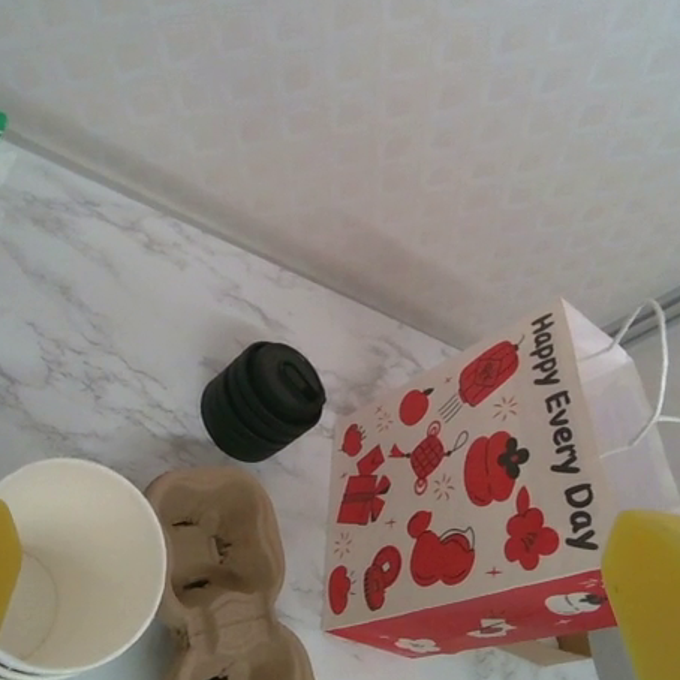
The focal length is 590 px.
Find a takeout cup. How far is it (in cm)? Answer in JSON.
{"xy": [90, 583], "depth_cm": 29.9}
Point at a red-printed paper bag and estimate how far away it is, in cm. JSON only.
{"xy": [477, 504], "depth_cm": 42.5}
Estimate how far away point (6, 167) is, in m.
0.255
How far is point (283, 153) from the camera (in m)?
0.593
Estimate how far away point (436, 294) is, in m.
0.798
